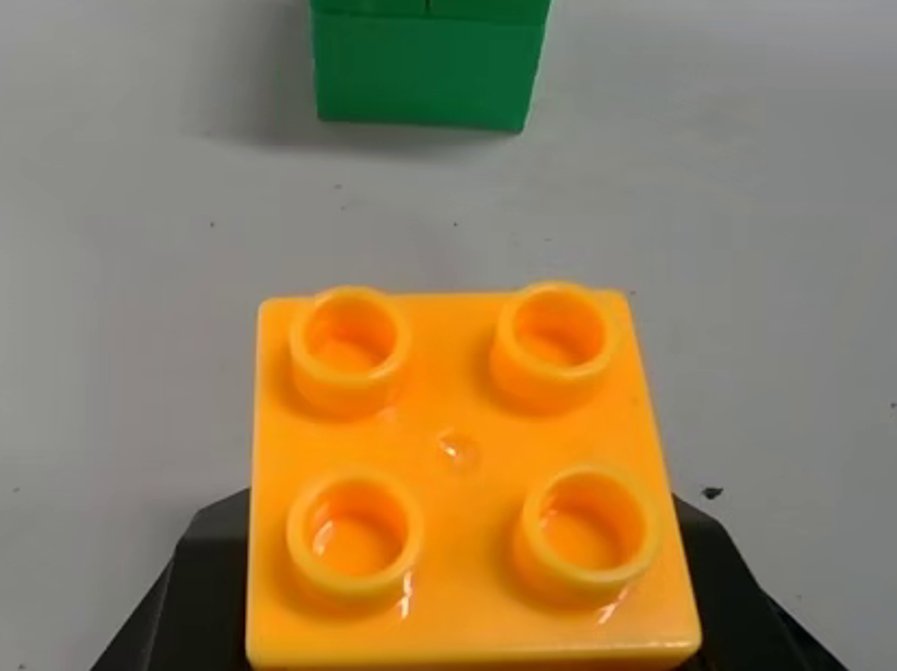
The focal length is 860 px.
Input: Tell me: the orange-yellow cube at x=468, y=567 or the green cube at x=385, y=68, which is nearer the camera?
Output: The orange-yellow cube
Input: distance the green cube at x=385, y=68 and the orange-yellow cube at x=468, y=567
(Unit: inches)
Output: 3.2 in
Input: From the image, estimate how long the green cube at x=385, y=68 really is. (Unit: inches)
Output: 1.2 in
